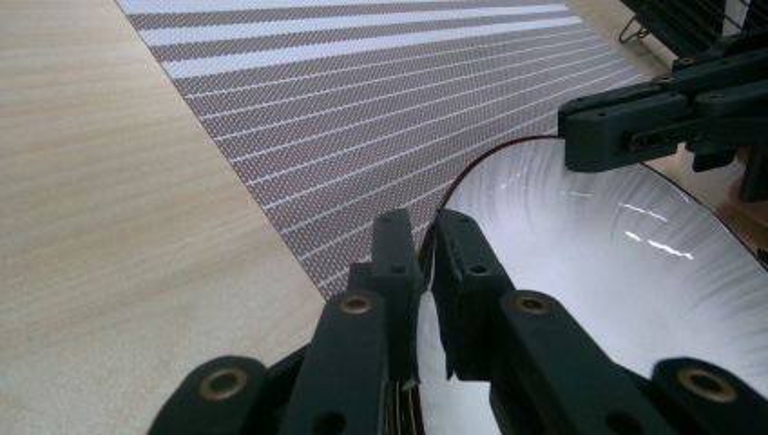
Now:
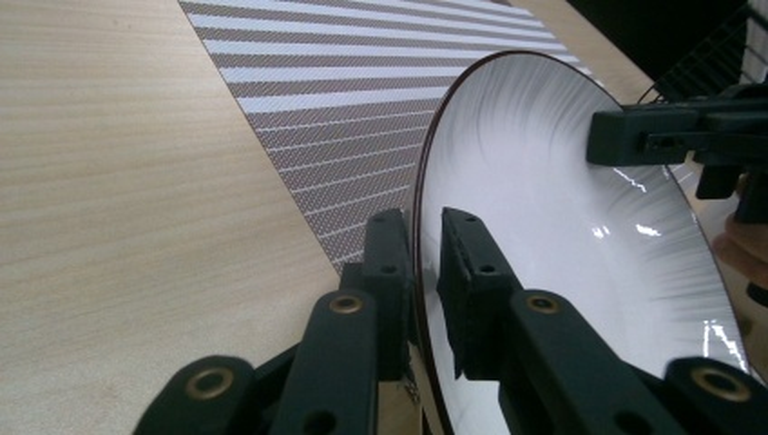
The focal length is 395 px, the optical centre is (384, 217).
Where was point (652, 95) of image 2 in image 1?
[635, 27]
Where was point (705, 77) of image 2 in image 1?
[690, 1]
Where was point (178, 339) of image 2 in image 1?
[101, 335]
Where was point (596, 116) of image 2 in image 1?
moved
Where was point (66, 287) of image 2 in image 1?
out of view
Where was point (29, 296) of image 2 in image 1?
out of view
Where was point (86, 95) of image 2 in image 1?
out of view
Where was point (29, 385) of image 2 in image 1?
out of view
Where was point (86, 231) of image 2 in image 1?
out of view
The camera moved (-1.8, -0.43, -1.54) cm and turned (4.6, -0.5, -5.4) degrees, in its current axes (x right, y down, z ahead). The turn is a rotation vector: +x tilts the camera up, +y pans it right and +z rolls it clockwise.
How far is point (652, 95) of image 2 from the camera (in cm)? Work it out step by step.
In image 1: (635, 27)
Lens distortion: small
With the camera's turn undone = (635, 27) rotated by (-4.6, 0.5, 5.4) degrees = (647, 87)
Disparity in y = 87 − 95 = -8 px, too small to triangulate
Depth by eye ≈ 50.6 cm
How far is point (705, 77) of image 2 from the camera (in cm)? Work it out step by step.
In image 1: (690, 1)
Lens distortion: small
With the camera's turn undone = (690, 1) rotated by (-4.6, 0.5, 5.4) degrees = (701, 68)
Disparity in y = 68 − 77 = -9 px, too small to triangulate
Depth by eye ≈ 45.5 cm
